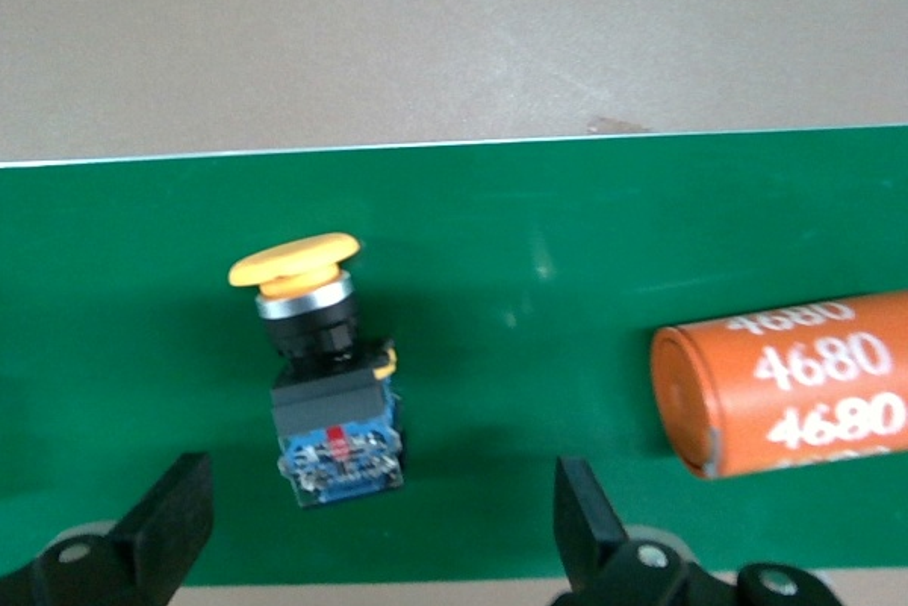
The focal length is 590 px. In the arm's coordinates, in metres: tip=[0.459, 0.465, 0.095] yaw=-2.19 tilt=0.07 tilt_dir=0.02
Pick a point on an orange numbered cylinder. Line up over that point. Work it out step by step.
Orange numbered cylinder: pixel (795, 385)
Where the gripper would land: (388, 471)
Offset right in the image ≈ 0.114 m
Offset up in the image ≈ 0.023 m
Image right, in the arm's axes = (cos(yaw), sin(yaw)) = (cos(-2.19), sin(-2.19)) = (-0.580, -0.814)
Image up, in the arm's axes = (-sin(yaw), cos(yaw)) = (0.814, -0.580)
Move = offset right · image right + offset up · image up = 0.114 · (-0.580, -0.814) + 0.023 · (0.814, -0.580) = (-0.047, -0.106) m
New position = tip + move = (0.459, 0.465) + (-0.047, -0.106) = (0.412, 0.359) m
Distance to move = √((-0.047)² + (-0.106)²) = 0.116 m
Lined up already (within 0.02 m)? 0.116 ≥ 0.02, so no
